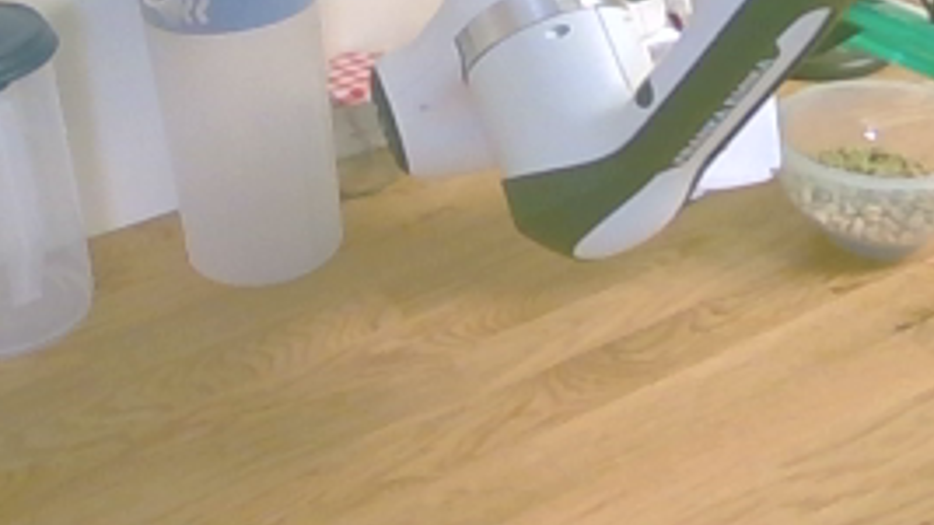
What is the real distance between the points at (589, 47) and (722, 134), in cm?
8.7
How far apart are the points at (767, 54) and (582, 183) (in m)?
0.127
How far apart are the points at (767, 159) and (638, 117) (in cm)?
27.6
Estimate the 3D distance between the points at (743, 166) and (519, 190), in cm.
23.3
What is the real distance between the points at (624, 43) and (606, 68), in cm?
2.0
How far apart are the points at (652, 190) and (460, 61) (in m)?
0.132
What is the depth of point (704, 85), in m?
0.606
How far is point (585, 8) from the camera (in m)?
0.707
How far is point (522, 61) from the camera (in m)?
0.703
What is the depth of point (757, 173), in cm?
89.2
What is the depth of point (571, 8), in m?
0.705
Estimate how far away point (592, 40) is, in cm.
70.0
